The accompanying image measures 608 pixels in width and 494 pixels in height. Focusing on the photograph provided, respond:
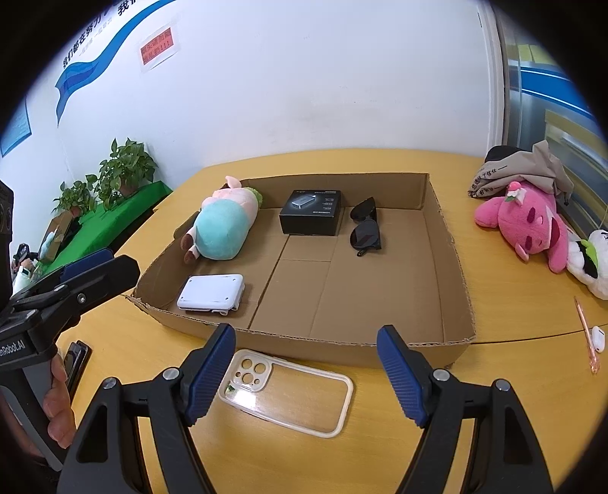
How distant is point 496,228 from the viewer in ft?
1.213

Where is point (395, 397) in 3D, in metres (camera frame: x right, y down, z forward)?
(0.097, 0.145, 0.209)

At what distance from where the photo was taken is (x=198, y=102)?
0.784 metres

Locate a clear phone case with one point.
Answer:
(288, 391)

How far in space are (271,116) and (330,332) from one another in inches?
34.56

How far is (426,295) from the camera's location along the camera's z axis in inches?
11.49

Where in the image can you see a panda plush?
[588,262]

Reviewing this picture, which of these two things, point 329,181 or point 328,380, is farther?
point 329,181

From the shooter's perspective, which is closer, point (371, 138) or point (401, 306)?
point (401, 306)

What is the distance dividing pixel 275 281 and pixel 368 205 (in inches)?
8.83

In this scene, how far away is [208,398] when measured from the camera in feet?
0.243

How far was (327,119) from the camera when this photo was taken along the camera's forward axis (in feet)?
2.546

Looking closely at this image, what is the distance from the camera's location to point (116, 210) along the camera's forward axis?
95.9cm

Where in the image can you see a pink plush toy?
[528, 224]

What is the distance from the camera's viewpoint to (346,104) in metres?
0.717

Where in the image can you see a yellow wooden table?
(526, 367)

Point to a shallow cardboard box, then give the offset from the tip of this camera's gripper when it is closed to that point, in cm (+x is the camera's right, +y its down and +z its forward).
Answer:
[448, 243], offset (18.4, -6.2, 13.1)

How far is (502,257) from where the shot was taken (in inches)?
12.30

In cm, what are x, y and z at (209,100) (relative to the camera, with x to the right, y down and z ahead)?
(-42.2, -71.3, 77.9)

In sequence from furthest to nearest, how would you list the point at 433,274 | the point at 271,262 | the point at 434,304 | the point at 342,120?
1. the point at 342,120
2. the point at 271,262
3. the point at 433,274
4. the point at 434,304

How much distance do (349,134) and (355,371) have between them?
848 mm

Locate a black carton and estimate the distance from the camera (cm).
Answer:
(312, 217), 40.5 cm

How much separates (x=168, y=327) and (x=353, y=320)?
29.5 centimetres
